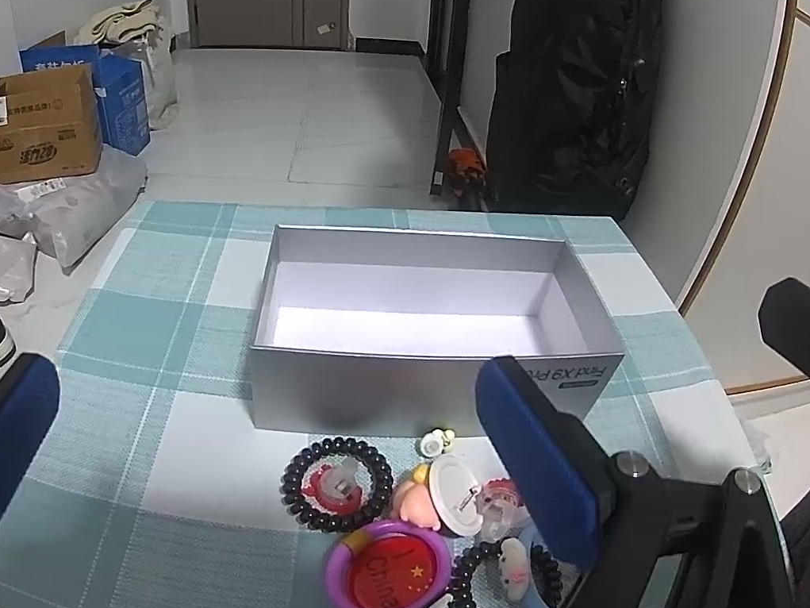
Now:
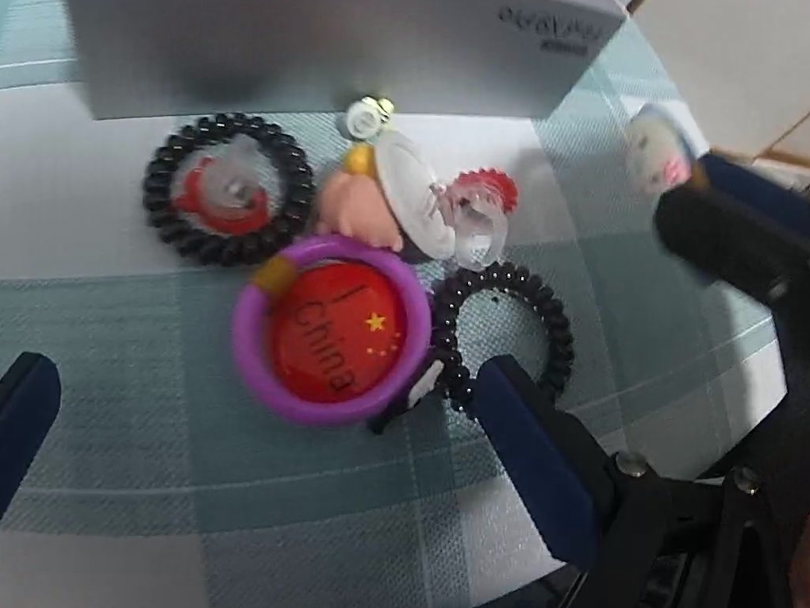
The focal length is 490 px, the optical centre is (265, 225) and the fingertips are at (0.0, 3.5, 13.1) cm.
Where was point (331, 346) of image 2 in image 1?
[386, 583]
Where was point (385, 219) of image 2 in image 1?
[430, 511]
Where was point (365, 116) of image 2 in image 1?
[432, 443]
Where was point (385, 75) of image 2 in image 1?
[450, 415]
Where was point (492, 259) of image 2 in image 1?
[501, 535]
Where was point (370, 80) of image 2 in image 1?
[442, 417]
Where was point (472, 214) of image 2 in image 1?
[493, 507]
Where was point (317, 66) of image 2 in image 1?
[405, 411]
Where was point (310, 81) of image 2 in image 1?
[402, 417]
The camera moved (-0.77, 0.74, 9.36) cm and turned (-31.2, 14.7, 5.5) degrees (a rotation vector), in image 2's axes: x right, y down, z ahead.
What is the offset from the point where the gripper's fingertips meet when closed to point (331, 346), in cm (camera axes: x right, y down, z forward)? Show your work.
Match in image 1: (386, 583)
Lens distortion: too large to triangulate
Estimated depth ≈ 12.7 cm
Right of the camera = (x − centre x) × depth ÷ focal length = (331 − 265) × 12.7 ÷ 490 = 1.7 cm
Down from the camera = (y − centre y) × depth ÷ focal length = (346 − 225) × 12.7 ÷ 490 = 3.1 cm
From the fingertips = (right, down, depth) − fingertips = (1.7, 3.1, 12.7) − (0.0, 3.5, 13.1) = (1.7, -0.4, -0.4) cm
Would closing now pinch that exact spot? yes
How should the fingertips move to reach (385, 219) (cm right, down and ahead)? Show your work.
Match in image 1: (430, 511)
Lens distortion: too large to triangulate
Estimated depth ≈ 12.7 cm
Right of the camera = (x − centre x) × depth ÷ focal length = (385 − 265) × 12.7 ÷ 490 = 3.1 cm
Down from the camera = (y − centre y) × depth ÷ focal length = (219 − 225) × 12.7 ÷ 490 = -0.2 cm
From the fingertips = (right, down, depth) − fingertips = (3.1, -0.2, 12.7) − (0.0, 3.5, 13.1) = (3.1, -3.7, -0.4) cm
Would closing now pinch that exact spot? no
